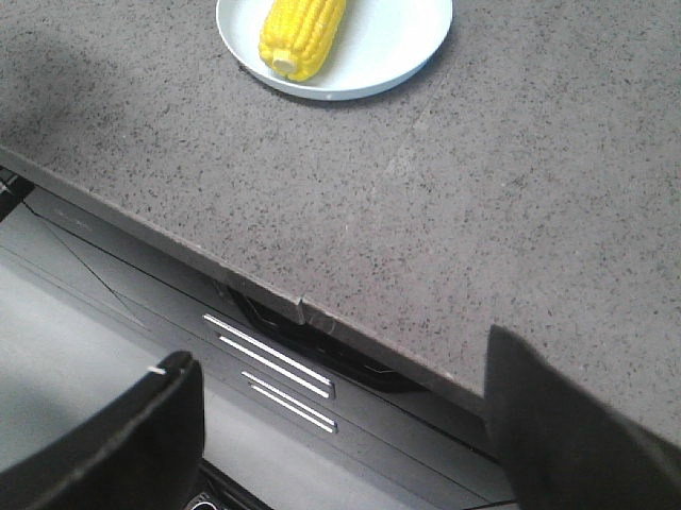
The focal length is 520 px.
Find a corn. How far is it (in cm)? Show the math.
Pixel: (299, 29)
Edges: (265, 20), (331, 44)
Span in pixels = √((331 - 265)² + (44 - 20)²) = 70 px
Real span ≈ 5.0 cm
Distance from the camera = focal length · real span / span in pixels = 520 · 5.0 / 70 = 37.1 cm
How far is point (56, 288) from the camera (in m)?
1.31
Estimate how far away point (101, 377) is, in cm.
120.5
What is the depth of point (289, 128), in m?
0.38
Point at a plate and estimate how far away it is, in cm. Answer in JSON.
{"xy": [386, 37], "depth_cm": 42.2}
